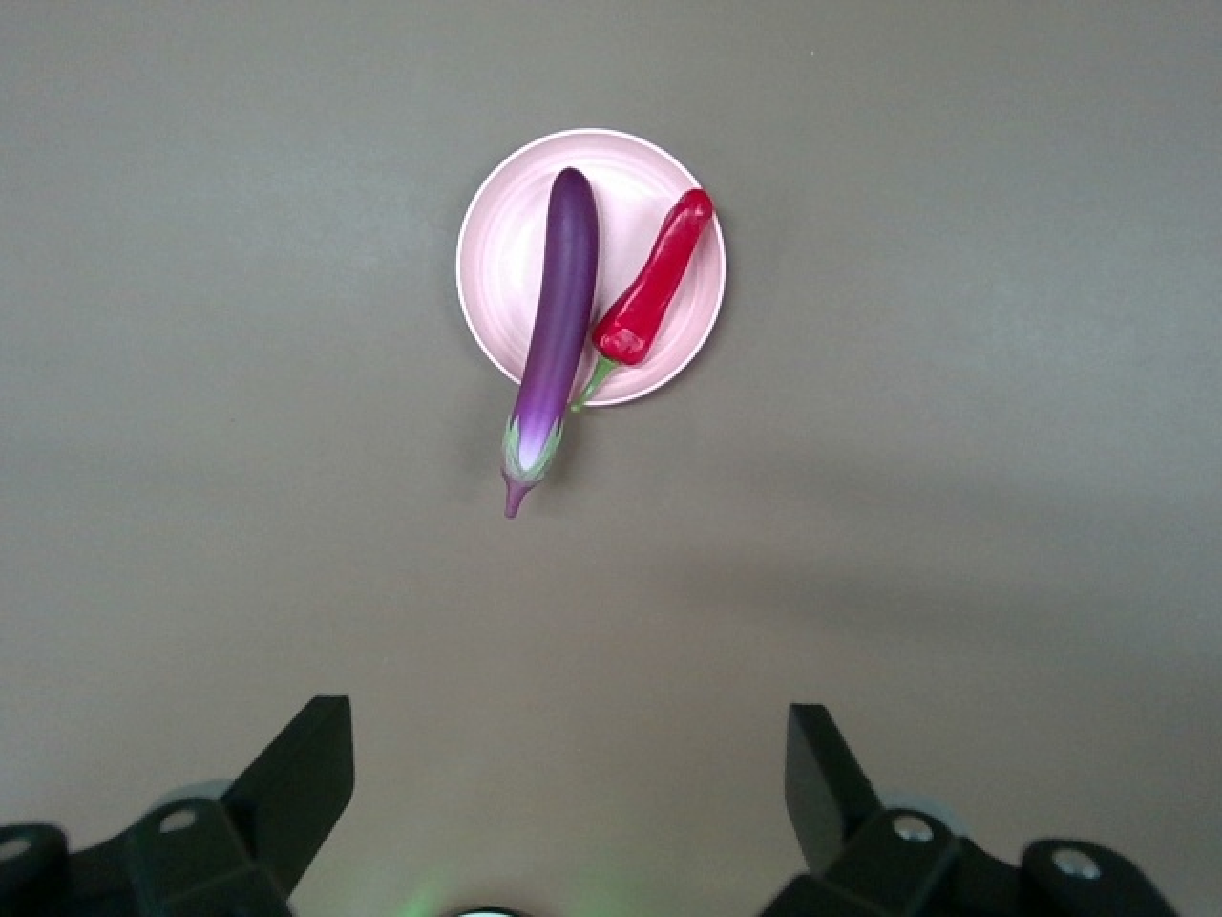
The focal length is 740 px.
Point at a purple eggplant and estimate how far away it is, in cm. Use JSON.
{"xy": [569, 247], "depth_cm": 51.8}
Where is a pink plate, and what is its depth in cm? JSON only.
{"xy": [638, 180], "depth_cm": 54.4}
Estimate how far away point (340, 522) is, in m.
0.604
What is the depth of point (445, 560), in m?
0.607
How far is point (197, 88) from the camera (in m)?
0.549
